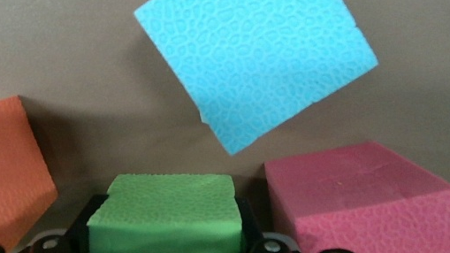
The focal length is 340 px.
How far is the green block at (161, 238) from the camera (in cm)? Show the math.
True size ≈ 5.4 cm
Endpoints: (89, 238), (240, 238)
Size in pixels = 240 - 89 = 151 px
Distance from the camera = focal length × true size / size in pixels = 340 × 5.4 / 151 = 12.2 cm
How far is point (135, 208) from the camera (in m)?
0.14
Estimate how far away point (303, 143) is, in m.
0.18
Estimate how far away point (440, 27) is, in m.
0.17
